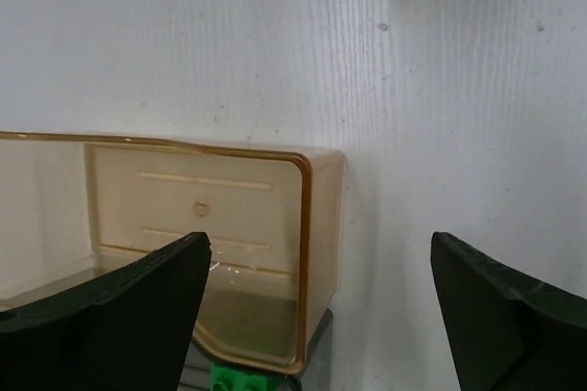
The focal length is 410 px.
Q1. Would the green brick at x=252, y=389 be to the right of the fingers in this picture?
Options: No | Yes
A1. No

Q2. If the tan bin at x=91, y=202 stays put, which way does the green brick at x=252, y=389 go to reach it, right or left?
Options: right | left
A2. left

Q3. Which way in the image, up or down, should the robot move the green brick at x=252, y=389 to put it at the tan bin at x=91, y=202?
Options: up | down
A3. up

